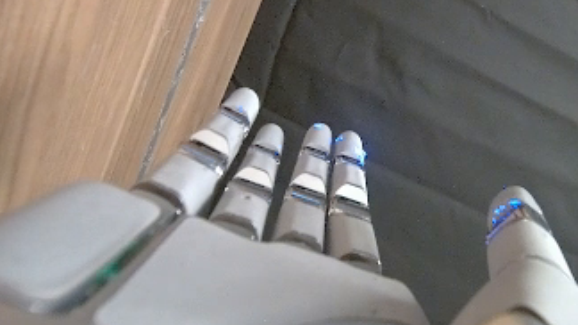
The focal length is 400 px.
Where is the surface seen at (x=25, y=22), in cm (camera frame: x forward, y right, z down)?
(19.6, -11.1, -5.7)

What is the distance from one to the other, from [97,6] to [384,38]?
475 millimetres

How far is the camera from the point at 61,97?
9.82 inches

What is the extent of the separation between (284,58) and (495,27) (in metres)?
0.347

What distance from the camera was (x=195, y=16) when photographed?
0.391 m

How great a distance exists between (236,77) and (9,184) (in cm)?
45.3

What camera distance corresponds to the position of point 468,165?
2.157ft

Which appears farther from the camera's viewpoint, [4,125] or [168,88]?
[168,88]

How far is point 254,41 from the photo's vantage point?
2.137 ft

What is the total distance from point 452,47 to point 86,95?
21.05 inches

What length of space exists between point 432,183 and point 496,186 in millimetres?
117

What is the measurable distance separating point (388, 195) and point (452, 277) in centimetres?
19.8

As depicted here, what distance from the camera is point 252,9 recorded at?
589 millimetres

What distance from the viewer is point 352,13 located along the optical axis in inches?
24.42

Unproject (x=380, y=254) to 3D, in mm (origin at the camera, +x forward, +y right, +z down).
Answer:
(717, 172, 155)

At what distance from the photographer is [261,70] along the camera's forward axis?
0.661 metres

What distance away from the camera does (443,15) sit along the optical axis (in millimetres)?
602

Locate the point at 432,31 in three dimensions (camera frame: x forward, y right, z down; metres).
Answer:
(0.611, 0.235, -0.197)

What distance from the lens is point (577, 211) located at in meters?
0.655
